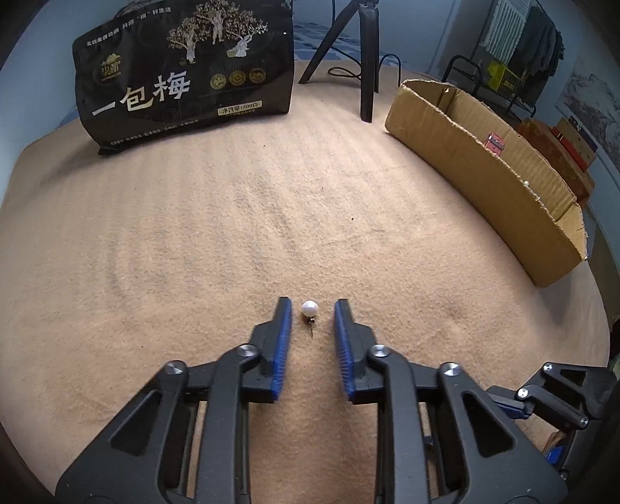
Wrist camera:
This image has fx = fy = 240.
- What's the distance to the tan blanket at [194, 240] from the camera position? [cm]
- Estimated at 14.4 cm.
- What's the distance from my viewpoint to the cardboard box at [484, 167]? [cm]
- Looks like 16.0 cm.
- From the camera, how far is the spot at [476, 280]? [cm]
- The spot at [476, 280] sits about 15.4 cm away.
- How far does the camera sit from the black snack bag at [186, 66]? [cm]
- Looks like 15.9 cm.
